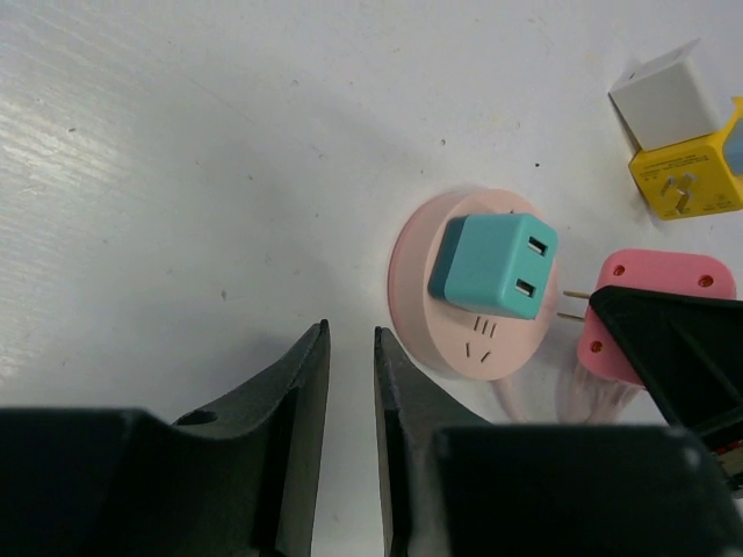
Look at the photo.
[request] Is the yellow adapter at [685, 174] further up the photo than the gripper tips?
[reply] yes
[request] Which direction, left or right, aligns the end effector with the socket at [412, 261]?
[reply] right
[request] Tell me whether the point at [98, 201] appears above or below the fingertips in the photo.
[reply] above
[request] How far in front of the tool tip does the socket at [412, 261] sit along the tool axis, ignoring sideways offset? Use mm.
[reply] ~65 millimetres
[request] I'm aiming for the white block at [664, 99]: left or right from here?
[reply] right
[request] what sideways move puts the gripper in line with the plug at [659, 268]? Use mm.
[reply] 140 millimetres right
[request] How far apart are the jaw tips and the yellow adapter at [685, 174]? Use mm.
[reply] ~303 millimetres
